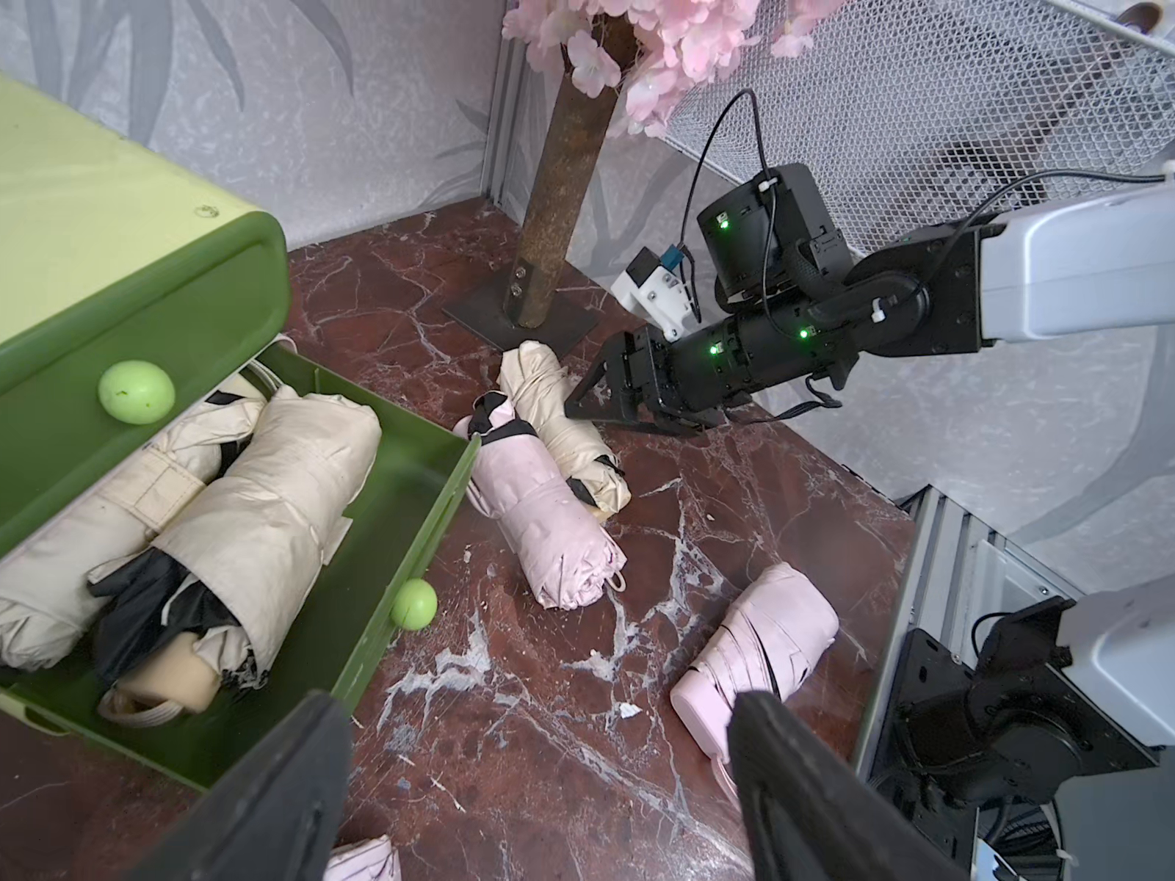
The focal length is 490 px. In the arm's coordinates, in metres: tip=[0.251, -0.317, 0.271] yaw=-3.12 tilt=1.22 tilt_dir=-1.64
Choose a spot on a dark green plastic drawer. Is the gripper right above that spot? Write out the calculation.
Dark green plastic drawer: at (402, 512)
Going straight down, the gripper lands at: (427, 851)
Offset right in the picture ≈ -0.046 m
Offset up in the picture ≈ 0.152 m
Picture right, in the arm's axes = (cos(yaw), sin(yaw)) = (cos(-3.12), sin(-3.12)) = (-1.000, -0.022)
Picture up, in the arm's axes = (-sin(yaw), cos(yaw)) = (0.022, -1.000)
Move = offset right × picture right + offset up × picture up = -0.046 × (-1.000, -0.022) + 0.152 × (0.022, -1.000) = (0.049, -0.151) m
Target = tip + move = (0.251, -0.317) + (0.049, -0.151) = (0.300, -0.468) m
Length of the move = √(0.049² + (-0.151)²) = 0.159 m
Lined up (within 0.02 m)? 0.159 ≥ 0.02, so no
